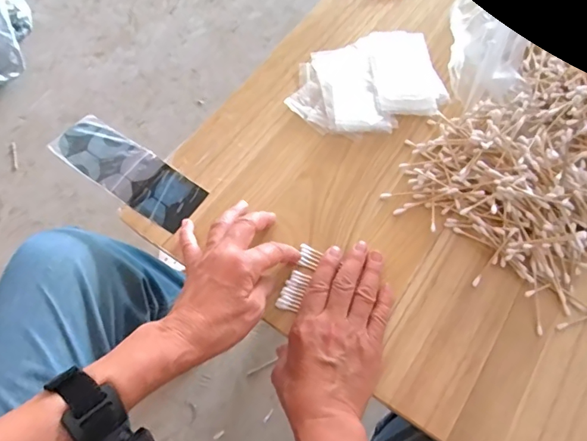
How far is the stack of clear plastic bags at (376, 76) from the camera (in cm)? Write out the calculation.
Opposite edges: (283, 102), (428, 50)
Physical span ≈ 18.8 cm
Apparent span = √((428 - 283)² + (102 - 50)²) = 154 px
Focal length ≈ 470 px
Distance from the camera = focal length · physical span / apparent span = 470 · 18.8 / 154 = 57.4 cm
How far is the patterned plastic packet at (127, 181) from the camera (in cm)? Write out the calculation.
Opposite edges: (67, 129), (191, 214)
Physical span ≈ 16.7 cm
Apparent span = √((191 - 67)² + (214 - 129)²) = 150 px
Distance from the camera = focal length · physical span / apparent span = 470 · 16.7 / 150 = 52.3 cm
